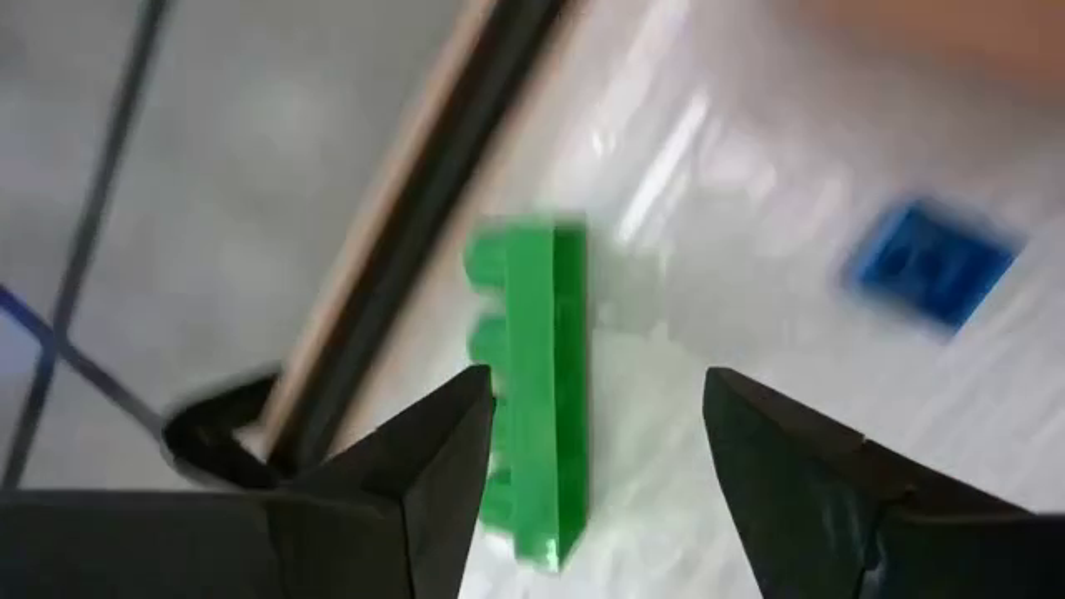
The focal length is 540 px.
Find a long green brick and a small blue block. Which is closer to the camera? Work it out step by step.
Long green brick: pixel (541, 391), depth: about 19.9 cm
Small blue block: pixel (927, 263), depth: about 16.1 cm
Comparison: 16.1 < 19.9
Closer to the camera: small blue block
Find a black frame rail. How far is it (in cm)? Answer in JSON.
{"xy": [400, 233], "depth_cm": 22.8}
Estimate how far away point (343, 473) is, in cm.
6.6
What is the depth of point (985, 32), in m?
0.162
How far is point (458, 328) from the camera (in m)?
0.233
